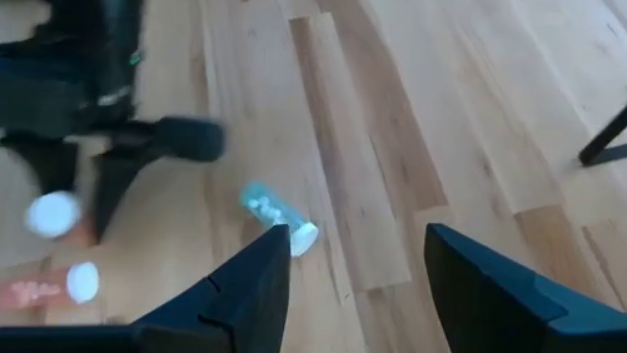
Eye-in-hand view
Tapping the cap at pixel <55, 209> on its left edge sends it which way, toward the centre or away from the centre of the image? toward the centre
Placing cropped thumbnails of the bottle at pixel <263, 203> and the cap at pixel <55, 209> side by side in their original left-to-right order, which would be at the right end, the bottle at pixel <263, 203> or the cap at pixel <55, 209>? the bottle
